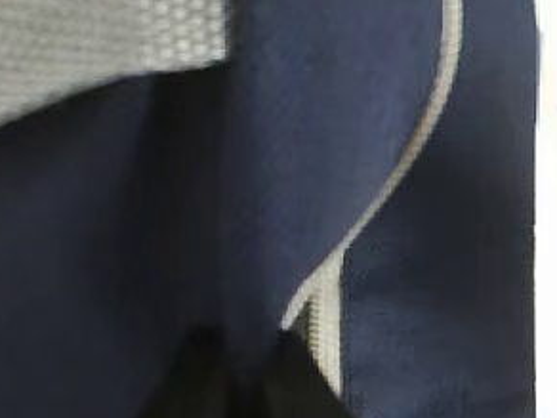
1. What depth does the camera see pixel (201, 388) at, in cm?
Maybe 10 centimeters.
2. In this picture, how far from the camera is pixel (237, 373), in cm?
About 10 centimeters.
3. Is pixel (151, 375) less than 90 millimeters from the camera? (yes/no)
no
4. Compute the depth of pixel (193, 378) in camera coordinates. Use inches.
Roughly 4 inches from the viewpoint.
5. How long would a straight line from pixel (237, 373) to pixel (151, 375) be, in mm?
Just about 34 millimeters.
